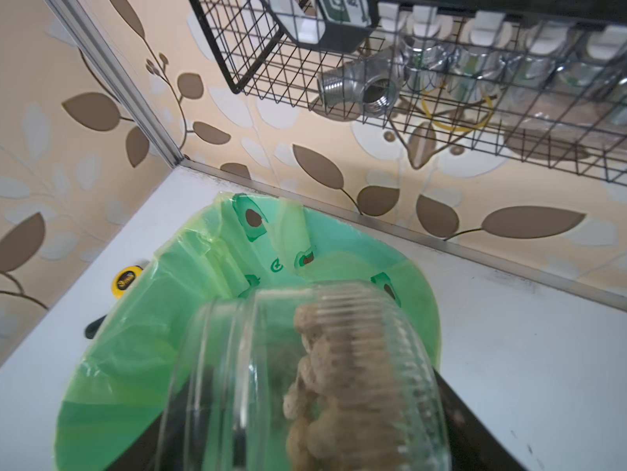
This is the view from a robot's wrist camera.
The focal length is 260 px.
The actual distance between the surface at (349,232) and the surface at (25,57) is close to 23 in.
The actual distance between the surface at (587,443) and the surface at (169,120) is close to 33 in.
The actual distance between the surface at (125,316) and the surface at (80,137) is close to 20 in.
Measured from the camera, the closer of the surface at (428,238) and the surface at (125,316) is the surface at (125,316).
Of the surface at (25,57) and the surface at (169,120), the more distant from the viewpoint is the surface at (169,120).
Measured from the camera, the surface at (80,137) is 20 in away.
